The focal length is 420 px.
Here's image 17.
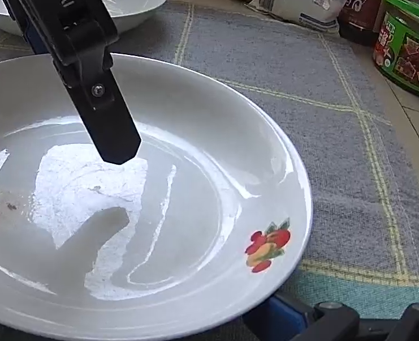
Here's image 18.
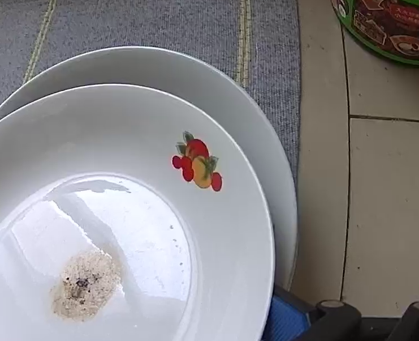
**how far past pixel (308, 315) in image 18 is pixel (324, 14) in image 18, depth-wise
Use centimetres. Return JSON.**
{"estimate_cm": 13.8}

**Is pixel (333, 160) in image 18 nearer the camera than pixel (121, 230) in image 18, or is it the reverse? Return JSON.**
{"estimate": "pixel (121, 230) in image 18"}

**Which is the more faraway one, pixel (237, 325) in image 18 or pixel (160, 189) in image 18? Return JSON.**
{"estimate": "pixel (160, 189) in image 18"}

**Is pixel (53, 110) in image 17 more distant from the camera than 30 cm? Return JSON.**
{"estimate": false}

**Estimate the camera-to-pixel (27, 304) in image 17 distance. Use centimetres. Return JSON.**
{"estimate_cm": 12.0}

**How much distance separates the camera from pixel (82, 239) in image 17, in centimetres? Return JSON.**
{"estimate_cm": 15.3}

